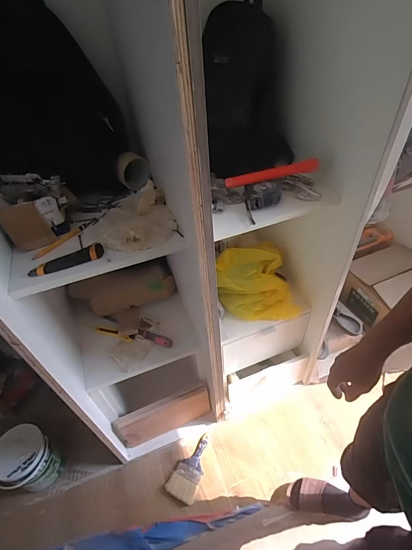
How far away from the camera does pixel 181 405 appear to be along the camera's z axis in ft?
3.864

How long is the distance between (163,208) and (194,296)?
0.359 m

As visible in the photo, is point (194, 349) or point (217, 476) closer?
point (194, 349)

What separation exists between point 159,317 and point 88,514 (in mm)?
720

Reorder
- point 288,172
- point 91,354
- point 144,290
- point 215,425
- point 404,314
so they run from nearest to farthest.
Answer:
1. point 404,314
2. point 288,172
3. point 91,354
4. point 144,290
5. point 215,425

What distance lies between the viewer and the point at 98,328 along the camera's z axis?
1022 millimetres

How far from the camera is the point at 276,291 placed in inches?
40.23

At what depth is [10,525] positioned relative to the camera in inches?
40.59

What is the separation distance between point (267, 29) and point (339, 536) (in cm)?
137.6

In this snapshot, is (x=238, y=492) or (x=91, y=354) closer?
(x=91, y=354)

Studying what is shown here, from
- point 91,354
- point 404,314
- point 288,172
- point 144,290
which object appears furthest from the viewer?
point 144,290

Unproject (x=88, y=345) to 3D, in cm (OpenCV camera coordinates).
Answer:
(-37.3, 22.4, 97.9)

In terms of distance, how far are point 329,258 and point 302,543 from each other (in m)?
0.880

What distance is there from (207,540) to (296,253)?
3.137ft

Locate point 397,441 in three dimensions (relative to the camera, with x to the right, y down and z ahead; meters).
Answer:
(0.272, 0.236, 0.436)

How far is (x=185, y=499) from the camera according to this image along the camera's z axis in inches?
41.87

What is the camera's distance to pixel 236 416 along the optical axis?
1.241m

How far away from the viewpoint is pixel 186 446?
1182mm

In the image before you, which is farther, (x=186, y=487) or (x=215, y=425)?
(x=215, y=425)

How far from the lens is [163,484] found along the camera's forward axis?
3.602 feet

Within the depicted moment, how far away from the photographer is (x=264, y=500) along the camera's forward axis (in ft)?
3.460

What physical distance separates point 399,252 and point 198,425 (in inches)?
46.43

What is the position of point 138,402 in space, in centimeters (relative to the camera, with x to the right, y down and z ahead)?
(-27.5, 52.2, 126.1)
